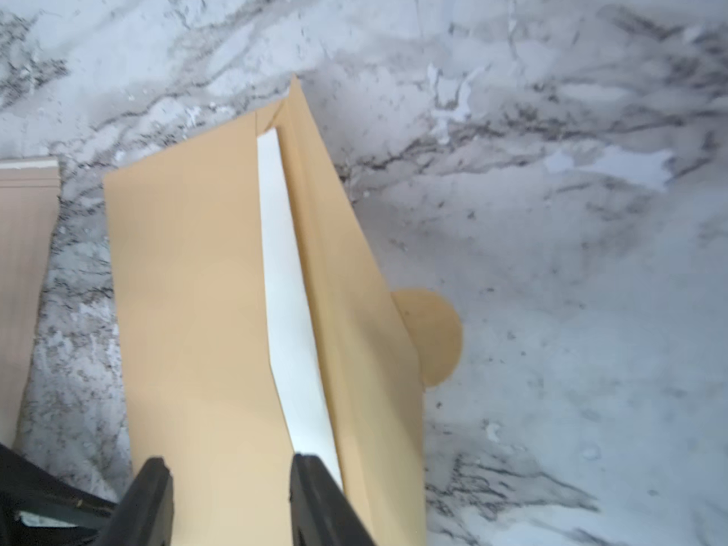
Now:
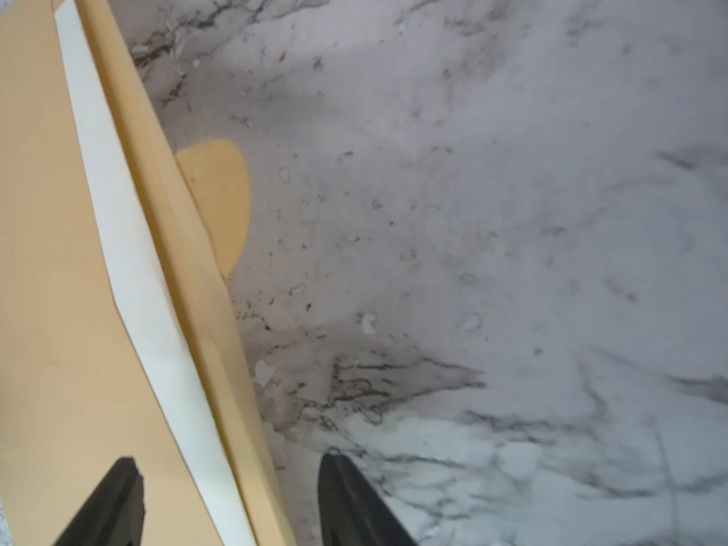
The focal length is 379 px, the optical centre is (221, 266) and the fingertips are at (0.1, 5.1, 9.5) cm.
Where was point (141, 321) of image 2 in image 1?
[292, 391]
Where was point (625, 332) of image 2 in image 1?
out of view
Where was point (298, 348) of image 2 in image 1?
[424, 438]
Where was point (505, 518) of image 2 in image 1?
out of view
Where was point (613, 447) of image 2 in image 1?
out of view
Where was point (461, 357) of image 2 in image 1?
[577, 480]
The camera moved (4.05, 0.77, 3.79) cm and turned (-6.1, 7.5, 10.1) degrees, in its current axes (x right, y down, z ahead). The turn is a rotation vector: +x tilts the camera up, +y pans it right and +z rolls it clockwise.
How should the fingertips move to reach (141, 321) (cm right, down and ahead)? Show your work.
Same point in image 1: (292, 391)
Lens distortion: small
Without the rotation = (292, 391) rotated by (6.1, -7.5, -10.1) degrees = (257, 337)
Disparity in x = 257 - 141 = 116 px
Pixels from centre = 257 - 221 = 36 px
Depth = (focal length * move right - pixels from centre * move ahead) / disparity = (379 * 4.05 - 36 * 3.79) / 116 = (1534.95 - 136.44) / 116 = 1398.51 / 116 = 12.1 cm
Right of the camera = (x - centre x) * depth / focal length = (141 - 221) * 12.1 / 379 = -2.6 cm
Down from the camera = (y - centre y) * depth / focal length = (321 - 266) * 12.1 / 379 = 1.8 cm
From the fingertips = (right, down, depth) - fingertips = (-2.6, 1.8, 12.1) - (0.1, 5.1, 9.5) = (-2.7, -3.3, 2.6) cm
Would the fingertips close on that exact spot? no
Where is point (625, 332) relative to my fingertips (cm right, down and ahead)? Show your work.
Same point in image 1: out of view, so can't triangulate
Estimated depth ~ 9.2 cm
Right of the camera = (x - centre x) * depth / focal length = (625 - 221) * 9.2 / 379 = 9.8 cm
Down from the camera = (y - centre y) * depth / focal length = (332 - 266) * 9.2 / 379 = 1.6 cm
From the fingertips = (right, down, depth) - fingertips = (9.8, 1.6, 9.2) - (0.1, 5.1, 9.5) = (9.7, -3.5, -0.3) cm
Would the fingertips close on that exact spot? no
